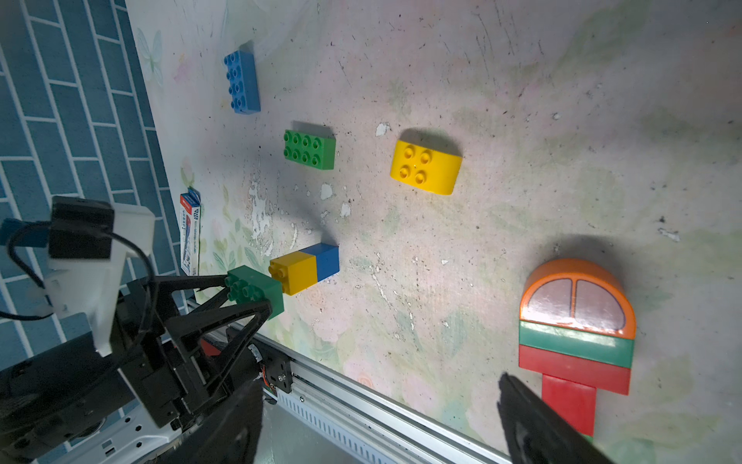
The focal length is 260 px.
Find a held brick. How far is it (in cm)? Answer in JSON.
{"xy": [255, 291], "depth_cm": 23.7}
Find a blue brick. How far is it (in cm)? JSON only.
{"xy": [241, 82], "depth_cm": 34.2}
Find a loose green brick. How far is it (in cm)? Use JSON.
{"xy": [309, 149], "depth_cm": 29.5}
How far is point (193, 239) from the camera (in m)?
0.575
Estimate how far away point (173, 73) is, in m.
0.478
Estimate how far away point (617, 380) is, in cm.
16.6
